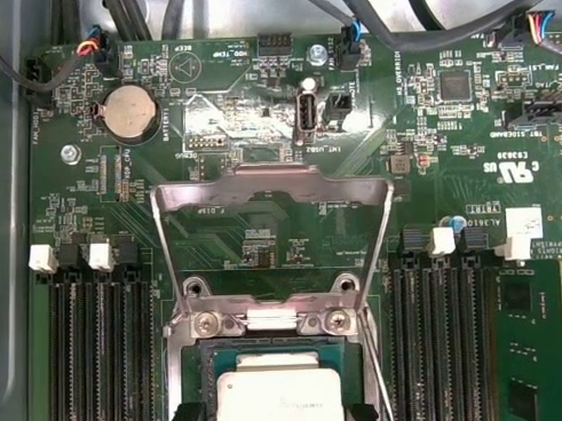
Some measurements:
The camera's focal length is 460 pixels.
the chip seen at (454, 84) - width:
12 mm
